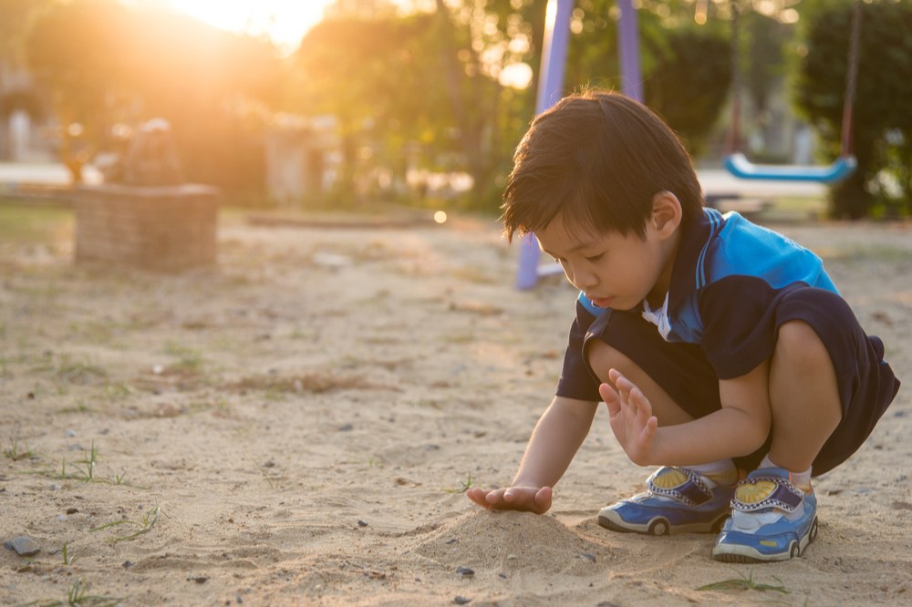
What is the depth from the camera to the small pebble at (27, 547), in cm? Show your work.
Edges: (12, 546), (38, 546)
True size across the view: about 5.3 cm
Size in pixels = 38 - 12 = 26 px
Focal length: about 790 px
Distance = focal length * true size / size in pixels = 790 * 5.3 / 26 = 161.0 cm
